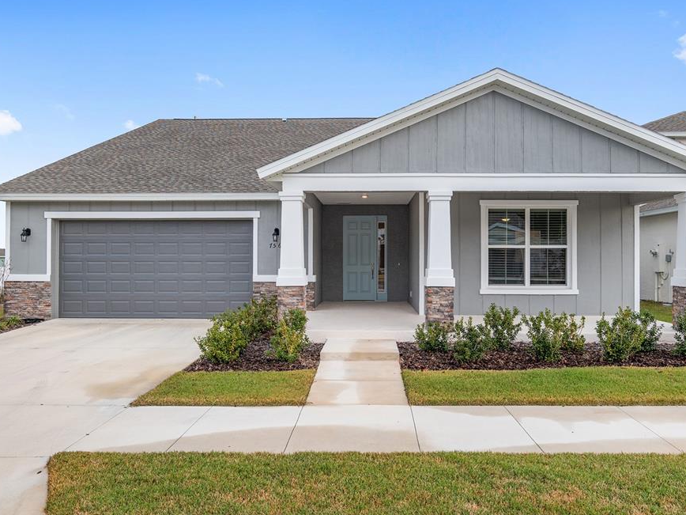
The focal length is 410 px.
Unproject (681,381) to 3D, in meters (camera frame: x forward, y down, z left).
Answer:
(5.12, 1.60, -4.37)

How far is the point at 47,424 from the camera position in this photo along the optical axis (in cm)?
435

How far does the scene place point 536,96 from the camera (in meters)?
7.46

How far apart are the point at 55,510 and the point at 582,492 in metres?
3.63

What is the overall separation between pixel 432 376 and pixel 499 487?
2608 mm

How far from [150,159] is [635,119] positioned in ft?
76.6

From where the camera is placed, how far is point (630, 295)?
31.0 ft

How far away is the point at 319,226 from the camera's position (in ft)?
39.3

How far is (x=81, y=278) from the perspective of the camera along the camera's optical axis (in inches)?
427

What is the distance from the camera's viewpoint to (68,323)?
33.9 feet

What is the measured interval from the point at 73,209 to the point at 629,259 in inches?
546

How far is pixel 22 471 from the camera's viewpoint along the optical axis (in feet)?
11.1

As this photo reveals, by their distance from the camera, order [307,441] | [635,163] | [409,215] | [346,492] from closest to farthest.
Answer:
[346,492]
[307,441]
[635,163]
[409,215]

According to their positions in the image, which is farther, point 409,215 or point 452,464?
point 409,215

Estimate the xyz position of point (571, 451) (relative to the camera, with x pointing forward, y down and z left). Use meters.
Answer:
(3.50, 1.69, -2.00)

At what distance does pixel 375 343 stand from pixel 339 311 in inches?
114

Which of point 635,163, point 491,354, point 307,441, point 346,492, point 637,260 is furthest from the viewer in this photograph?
point 637,260

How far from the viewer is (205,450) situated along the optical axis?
364 cm

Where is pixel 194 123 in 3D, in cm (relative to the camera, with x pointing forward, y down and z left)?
(1472, -484, 531)

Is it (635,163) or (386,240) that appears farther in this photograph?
(386,240)

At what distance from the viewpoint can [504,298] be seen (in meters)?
9.51

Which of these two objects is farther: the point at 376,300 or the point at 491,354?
the point at 376,300

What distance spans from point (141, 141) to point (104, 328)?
21.2 ft
